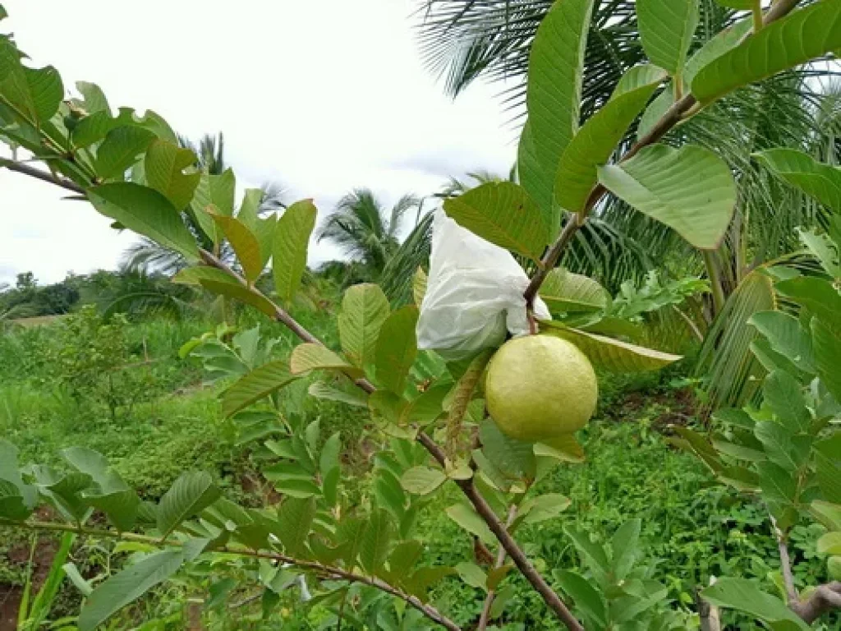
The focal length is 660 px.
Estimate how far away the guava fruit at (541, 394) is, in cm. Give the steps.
Opposite edges: (485, 387), (597, 387)
Physical size ≈ 5.9 cm
Size in the image = 597 − 485 = 112 px
Depth = focal length × physical size ÷ size in the image = 660 × 5.9 ÷ 112 = 34.8 cm
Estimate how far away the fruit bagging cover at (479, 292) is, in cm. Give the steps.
Opposite edges: (441, 207), (441, 355)
Physical size ≈ 8.8 cm
Size in the image = 355 − 207 = 148 px
Depth = focal length × physical size ÷ size in the image = 660 × 8.8 ÷ 148 = 39.2 cm
